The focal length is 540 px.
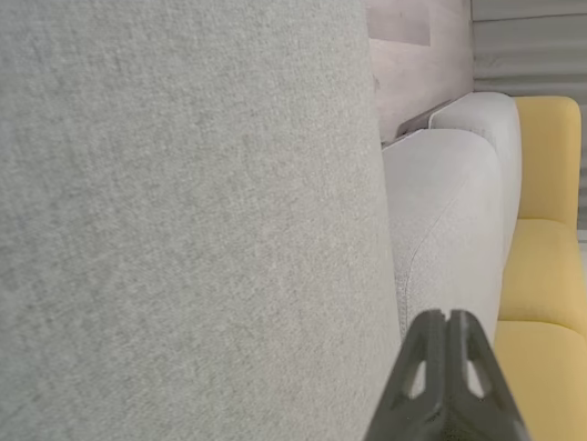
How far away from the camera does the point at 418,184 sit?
916mm

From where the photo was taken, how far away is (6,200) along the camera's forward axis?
0.130m

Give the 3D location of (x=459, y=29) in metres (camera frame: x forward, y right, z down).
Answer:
(2.947, 0.891, -1.041)

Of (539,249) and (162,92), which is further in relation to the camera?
(539,249)

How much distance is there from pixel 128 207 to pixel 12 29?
1.80 inches

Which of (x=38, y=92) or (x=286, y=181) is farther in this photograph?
(x=286, y=181)

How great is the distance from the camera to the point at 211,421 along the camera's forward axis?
0.597ft

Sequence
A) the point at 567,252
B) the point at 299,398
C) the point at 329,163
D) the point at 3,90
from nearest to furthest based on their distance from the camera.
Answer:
the point at 3,90, the point at 299,398, the point at 329,163, the point at 567,252

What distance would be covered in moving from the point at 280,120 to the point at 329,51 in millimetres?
74

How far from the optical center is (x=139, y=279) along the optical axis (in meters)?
0.159

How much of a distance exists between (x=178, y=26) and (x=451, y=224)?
70.0 centimetres

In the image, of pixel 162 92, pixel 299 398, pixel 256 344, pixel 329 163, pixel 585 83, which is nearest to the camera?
pixel 162 92

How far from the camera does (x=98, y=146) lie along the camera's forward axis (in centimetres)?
15.0

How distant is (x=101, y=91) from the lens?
153mm

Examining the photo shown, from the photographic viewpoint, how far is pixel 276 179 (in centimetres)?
22.7

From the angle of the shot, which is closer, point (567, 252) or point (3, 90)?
point (3, 90)

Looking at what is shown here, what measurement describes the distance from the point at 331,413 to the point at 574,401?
1.203 meters

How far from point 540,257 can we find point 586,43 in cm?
177.3

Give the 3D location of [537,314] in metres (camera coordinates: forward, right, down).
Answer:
(1.662, 0.794, 0.306)

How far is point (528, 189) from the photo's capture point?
8.732 feet

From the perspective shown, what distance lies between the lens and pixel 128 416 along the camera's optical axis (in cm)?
15.3

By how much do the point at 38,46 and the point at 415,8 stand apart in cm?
204.3

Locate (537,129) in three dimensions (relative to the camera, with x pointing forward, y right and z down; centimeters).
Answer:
(260.8, 121.0, -47.6)
